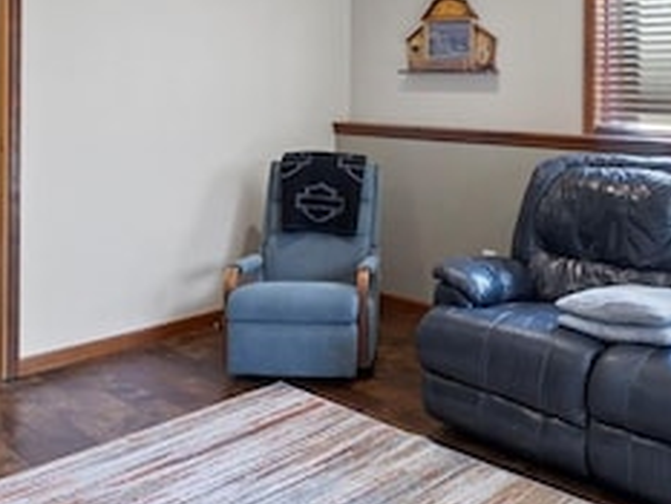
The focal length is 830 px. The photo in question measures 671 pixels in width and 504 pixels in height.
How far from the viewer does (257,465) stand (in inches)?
127

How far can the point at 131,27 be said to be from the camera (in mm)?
4456

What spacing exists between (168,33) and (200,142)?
652mm

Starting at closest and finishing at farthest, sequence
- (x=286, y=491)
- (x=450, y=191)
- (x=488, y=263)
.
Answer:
(x=286, y=491)
(x=488, y=263)
(x=450, y=191)

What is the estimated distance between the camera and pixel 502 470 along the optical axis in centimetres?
309

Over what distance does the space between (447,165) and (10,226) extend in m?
2.32

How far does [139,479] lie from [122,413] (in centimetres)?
73

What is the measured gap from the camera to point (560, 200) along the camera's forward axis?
363 cm

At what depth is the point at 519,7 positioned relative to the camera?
4.39 m

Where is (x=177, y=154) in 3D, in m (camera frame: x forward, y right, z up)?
(4.78, -0.87, 0.58)

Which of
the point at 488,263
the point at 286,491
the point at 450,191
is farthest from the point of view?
the point at 450,191

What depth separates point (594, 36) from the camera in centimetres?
407

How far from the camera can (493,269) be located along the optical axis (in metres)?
3.55

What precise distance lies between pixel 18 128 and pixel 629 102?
9.92ft

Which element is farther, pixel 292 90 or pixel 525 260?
pixel 292 90

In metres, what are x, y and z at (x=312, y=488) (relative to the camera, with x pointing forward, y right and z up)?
(3.00, -0.05, -0.78)

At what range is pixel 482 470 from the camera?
3.08 metres

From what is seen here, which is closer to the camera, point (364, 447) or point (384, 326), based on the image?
point (364, 447)

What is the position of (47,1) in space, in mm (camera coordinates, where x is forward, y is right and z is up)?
(4143, -1398, 1252)

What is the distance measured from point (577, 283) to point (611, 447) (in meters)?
0.88

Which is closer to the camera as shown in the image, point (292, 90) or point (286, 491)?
point (286, 491)

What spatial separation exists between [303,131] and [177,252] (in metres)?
1.13

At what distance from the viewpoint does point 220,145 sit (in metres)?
4.97
